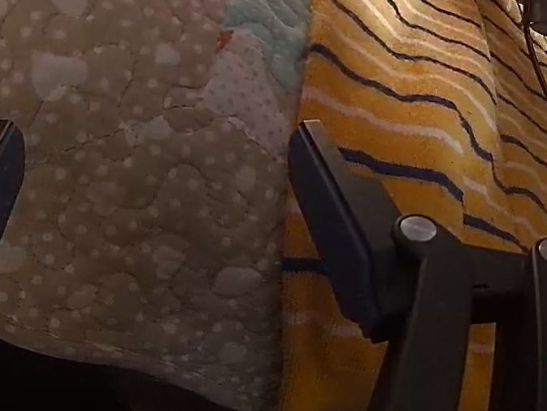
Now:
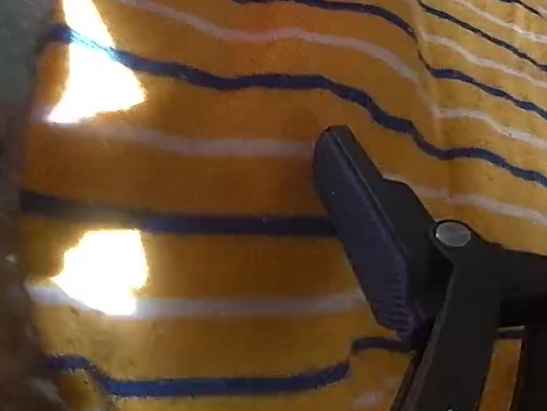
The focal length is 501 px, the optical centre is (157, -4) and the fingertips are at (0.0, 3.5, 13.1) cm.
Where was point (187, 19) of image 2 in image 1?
[375, 61]
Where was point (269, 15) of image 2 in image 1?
[419, 67]
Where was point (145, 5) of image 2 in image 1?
[354, 45]
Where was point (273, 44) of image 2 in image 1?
[423, 84]
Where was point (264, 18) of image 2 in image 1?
[417, 68]
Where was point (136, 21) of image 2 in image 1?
[351, 54]
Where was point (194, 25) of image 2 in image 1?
[380, 65]
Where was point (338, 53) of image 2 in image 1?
[459, 94]
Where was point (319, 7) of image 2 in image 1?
[446, 67]
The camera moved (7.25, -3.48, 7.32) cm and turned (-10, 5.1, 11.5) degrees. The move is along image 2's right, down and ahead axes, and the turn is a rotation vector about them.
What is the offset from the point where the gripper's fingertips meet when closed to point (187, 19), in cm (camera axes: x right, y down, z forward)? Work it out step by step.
Same point in image 1: (375, 61)
Lens distortion: too large to triangulate
Estimated depth: about 14.9 cm
Right of the camera = (x - centre x) * depth / focal length = (187 - 157) * 14.9 / 501 = 0.9 cm
Down from the camera = (y - centre y) * depth / focal length = (19 - (-4)) * 14.9 / 501 = 0.7 cm
Offset = (right, down, depth) - fingertips = (0.9, 0.7, 14.9) - (0.0, 3.5, 13.1) = (0.9, -2.8, 1.8) cm
Between the fingers? no
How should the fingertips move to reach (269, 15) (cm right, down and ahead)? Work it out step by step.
Same point in image 1: (419, 67)
Lens distortion: too large to triangulate
Estimated depth: about 15.9 cm
Right of the camera = (x - centre x) * depth / focal length = (269 - 157) * 15.9 / 501 = 3.6 cm
Down from the camera = (y - centre y) * depth / focal length = (15 - (-4)) * 15.9 / 501 = 0.6 cm
Offset = (right, down, depth) - fingertips = (3.6, 0.6, 15.9) - (0.0, 3.5, 13.1) = (3.6, -2.9, 2.8) cm
Between the fingers? no
